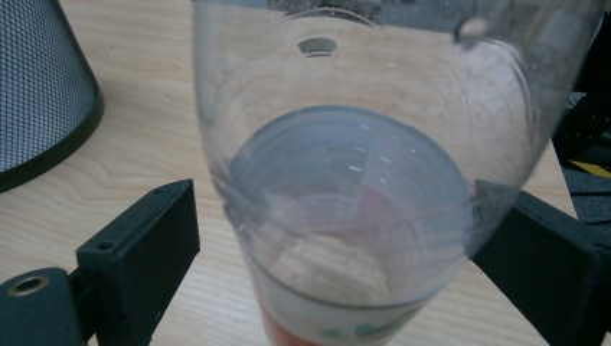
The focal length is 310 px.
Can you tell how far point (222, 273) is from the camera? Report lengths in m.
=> 0.199 m
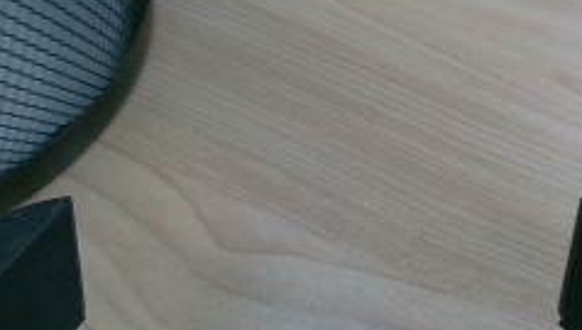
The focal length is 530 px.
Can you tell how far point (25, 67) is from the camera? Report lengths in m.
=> 0.120 m
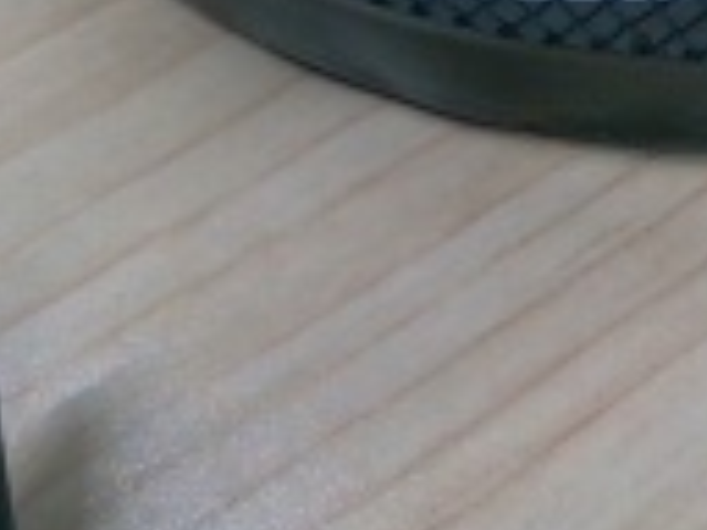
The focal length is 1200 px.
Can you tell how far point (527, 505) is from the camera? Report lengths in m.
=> 0.130 m
